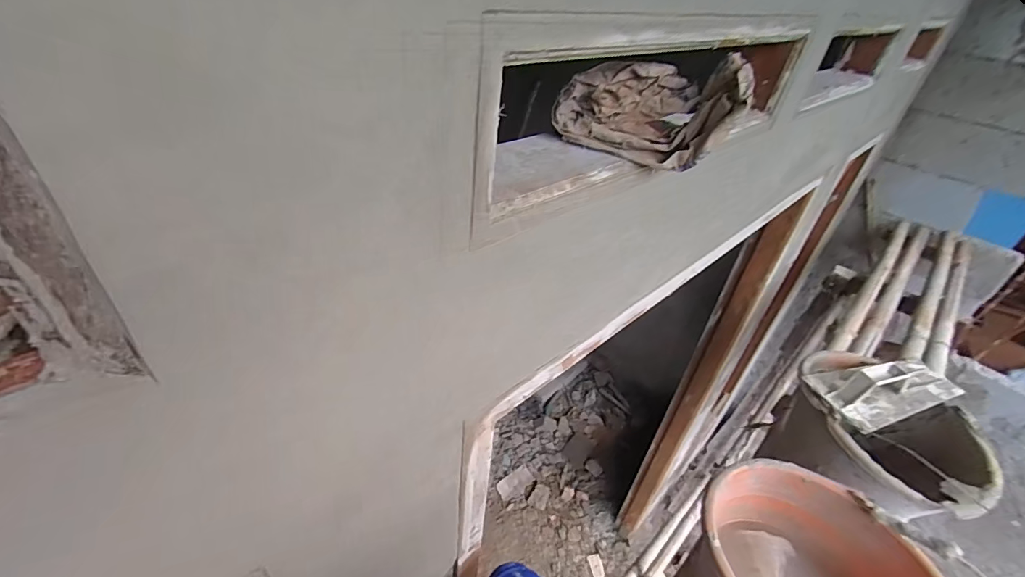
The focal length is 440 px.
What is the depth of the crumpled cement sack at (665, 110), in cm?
44.6
